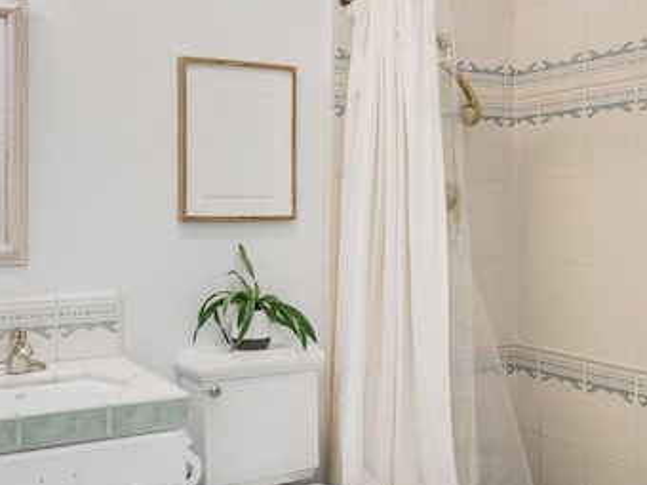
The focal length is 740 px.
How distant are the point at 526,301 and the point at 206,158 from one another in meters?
1.47

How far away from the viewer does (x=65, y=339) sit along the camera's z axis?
2.13 m

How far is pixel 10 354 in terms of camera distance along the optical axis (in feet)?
6.48

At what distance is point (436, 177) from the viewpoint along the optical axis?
2294mm

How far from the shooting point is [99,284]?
2208 millimetres

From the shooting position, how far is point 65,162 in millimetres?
2146

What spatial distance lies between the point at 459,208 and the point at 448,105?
12.8 inches

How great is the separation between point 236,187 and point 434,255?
2.21 feet

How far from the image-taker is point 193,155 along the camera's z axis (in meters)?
2.36

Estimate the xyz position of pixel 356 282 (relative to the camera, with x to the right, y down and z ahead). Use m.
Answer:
(0.10, 0.13, 2.41)

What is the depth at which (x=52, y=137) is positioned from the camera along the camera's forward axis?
6.97ft

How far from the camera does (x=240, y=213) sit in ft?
8.03

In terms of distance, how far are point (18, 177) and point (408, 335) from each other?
127cm

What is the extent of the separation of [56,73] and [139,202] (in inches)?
18.0

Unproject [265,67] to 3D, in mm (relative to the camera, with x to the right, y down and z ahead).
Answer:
(-199, -585, 2495)

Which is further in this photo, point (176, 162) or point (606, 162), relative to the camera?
point (606, 162)

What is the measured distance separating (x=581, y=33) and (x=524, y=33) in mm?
263

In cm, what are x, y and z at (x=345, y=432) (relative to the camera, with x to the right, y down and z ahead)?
(7, 61, 239)

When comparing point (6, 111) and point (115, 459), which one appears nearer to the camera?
point (115, 459)

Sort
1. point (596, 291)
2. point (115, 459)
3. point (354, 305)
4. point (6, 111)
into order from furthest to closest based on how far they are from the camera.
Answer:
1. point (596, 291)
2. point (354, 305)
3. point (6, 111)
4. point (115, 459)

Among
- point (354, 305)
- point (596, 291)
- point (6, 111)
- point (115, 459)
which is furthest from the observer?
point (596, 291)

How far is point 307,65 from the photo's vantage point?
2604mm

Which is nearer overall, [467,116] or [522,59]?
[467,116]
